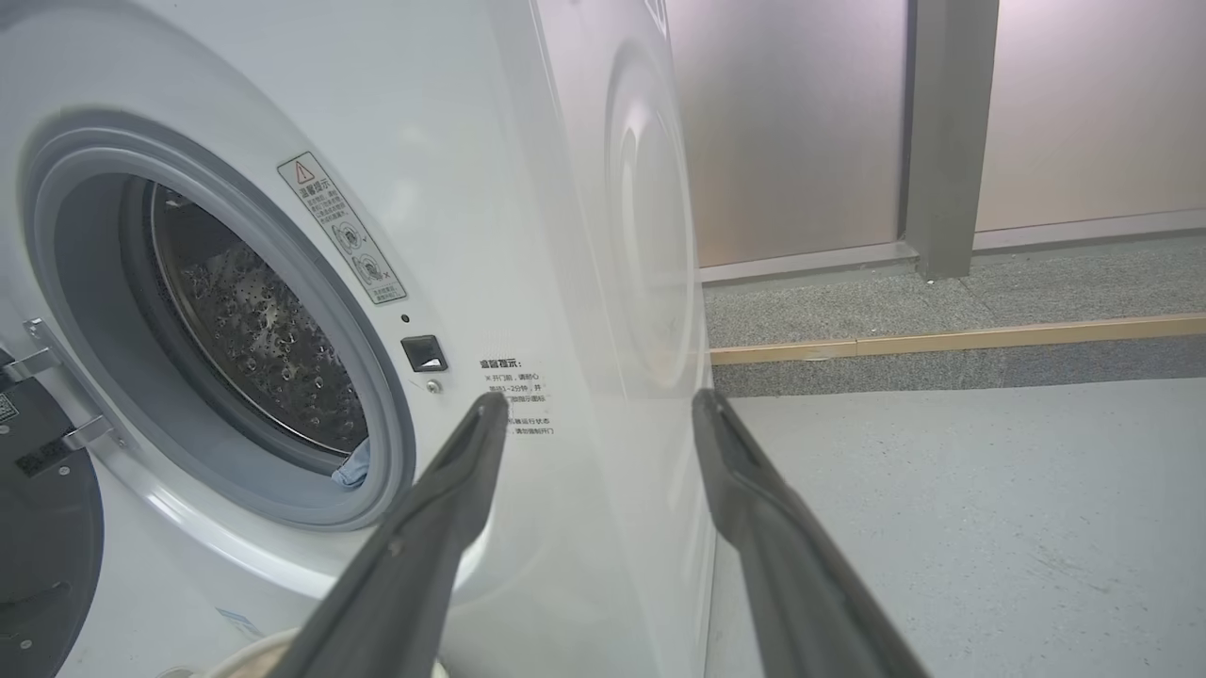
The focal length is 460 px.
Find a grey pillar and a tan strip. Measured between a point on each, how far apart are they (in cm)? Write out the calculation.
Grey pillar: at (953, 24), depth ≈ 79.2 cm
Tan strip: at (881, 347), depth ≈ 84.7 cm
Offset in the image plane ≈ 58.8 cm
Depth offset = 84.7 − 79.2 = 5.5 cm
Total distance = √(offset in the image plane² + depth offset²) = √(58.8² + 5.5²) = 59.1 cm
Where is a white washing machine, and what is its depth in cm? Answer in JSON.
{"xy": [320, 180], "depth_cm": 23.1}
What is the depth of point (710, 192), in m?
1.141
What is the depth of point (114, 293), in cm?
38.6
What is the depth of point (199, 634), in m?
0.562
